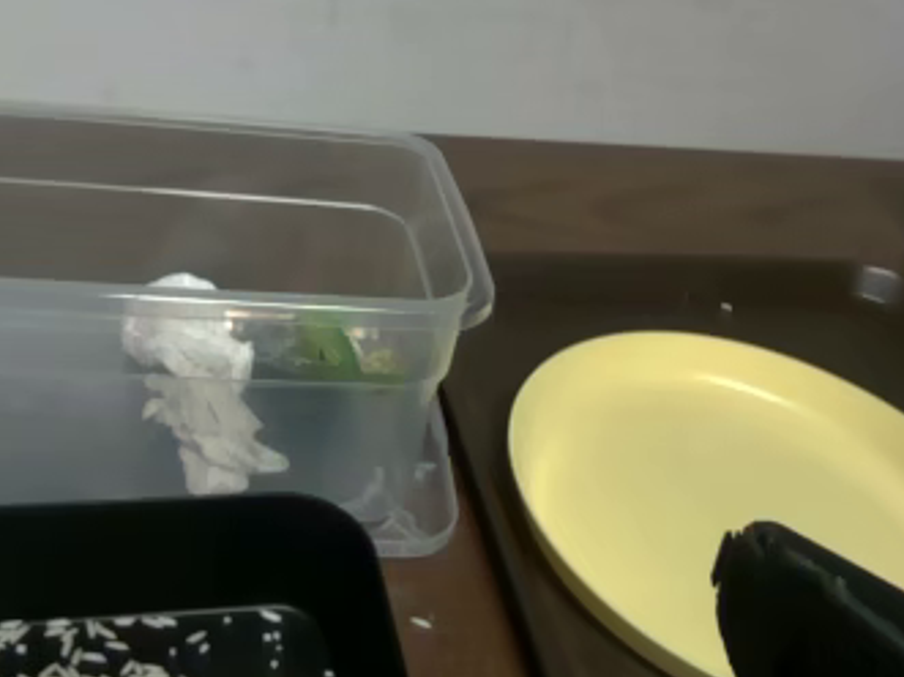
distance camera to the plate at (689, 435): 0.366 m
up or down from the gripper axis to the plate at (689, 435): Down
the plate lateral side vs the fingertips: Right
